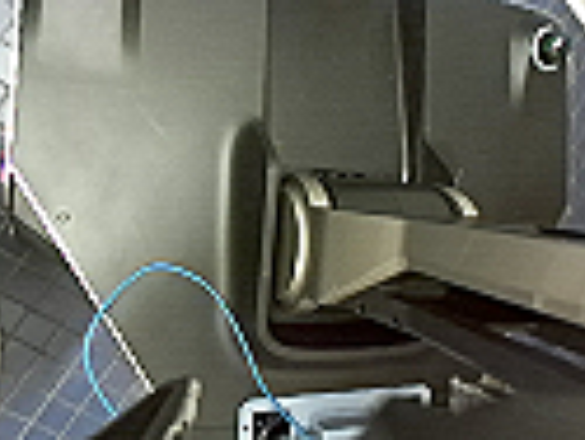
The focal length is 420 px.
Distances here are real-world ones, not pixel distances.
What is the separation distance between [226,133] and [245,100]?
0.127 ft

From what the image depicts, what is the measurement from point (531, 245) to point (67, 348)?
26.31 inches

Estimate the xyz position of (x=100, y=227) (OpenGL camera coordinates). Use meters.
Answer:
(-0.171, -0.006, -0.357)

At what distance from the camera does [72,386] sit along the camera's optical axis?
0.64 m

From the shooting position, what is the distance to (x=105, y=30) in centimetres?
36.7

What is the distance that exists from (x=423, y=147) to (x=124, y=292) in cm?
35.9

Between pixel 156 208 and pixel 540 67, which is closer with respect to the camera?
pixel 156 208

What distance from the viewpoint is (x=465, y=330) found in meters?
0.23

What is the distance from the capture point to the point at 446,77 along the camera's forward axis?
510mm

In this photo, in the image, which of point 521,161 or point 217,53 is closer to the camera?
point 217,53

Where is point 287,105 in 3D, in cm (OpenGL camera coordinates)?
(-0.6, 12.6, -46.7)

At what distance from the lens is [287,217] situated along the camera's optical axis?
0.36 m

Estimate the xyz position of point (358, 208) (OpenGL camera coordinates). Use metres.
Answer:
(0.053, 0.009, -0.353)

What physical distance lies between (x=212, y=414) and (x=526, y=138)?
49.6 centimetres

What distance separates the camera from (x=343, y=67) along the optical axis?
1.643ft

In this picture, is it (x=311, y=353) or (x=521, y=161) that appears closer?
(x=311, y=353)

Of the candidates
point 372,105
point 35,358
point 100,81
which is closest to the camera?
point 100,81

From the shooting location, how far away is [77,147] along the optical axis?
0.35m

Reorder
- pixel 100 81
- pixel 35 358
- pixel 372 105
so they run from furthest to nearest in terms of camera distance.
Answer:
1. pixel 35 358
2. pixel 372 105
3. pixel 100 81

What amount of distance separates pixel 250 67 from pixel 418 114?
0.21m

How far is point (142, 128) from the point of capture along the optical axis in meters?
0.38

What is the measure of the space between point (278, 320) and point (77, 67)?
12.43 inches

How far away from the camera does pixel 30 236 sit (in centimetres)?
37.8
